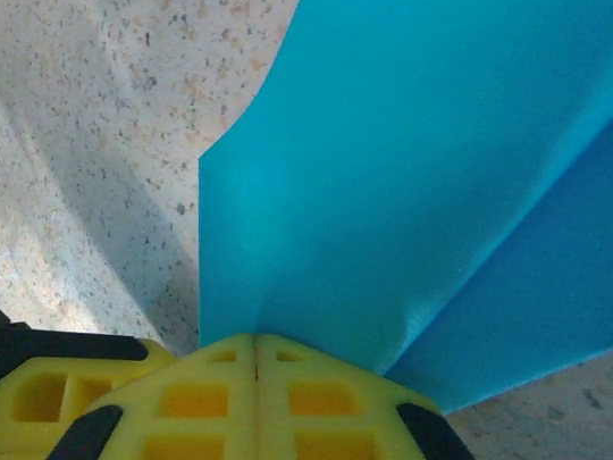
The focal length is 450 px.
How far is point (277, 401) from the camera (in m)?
0.07
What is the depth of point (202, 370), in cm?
7.4
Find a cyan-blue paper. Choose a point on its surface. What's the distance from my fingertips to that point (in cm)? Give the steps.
Where the fingertips would meet: at (258, 357), depth: about 9.3 cm
Cyan-blue paper: at (437, 85), depth: about 6.5 cm
Ahead = object depth - fingertip depth = 6.5 - 9.3 = -2.8 cm
Right of the fingertips: about 2.6 cm
Down from the fingertips: about -5.0 cm
Straight-line distance = sqrt(ahead^2 + right^2 + down^2) = sqrt((-2.8)^2 + 2.6^2 + (-5.0)^2) = 6.3 cm
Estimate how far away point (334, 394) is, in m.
0.07
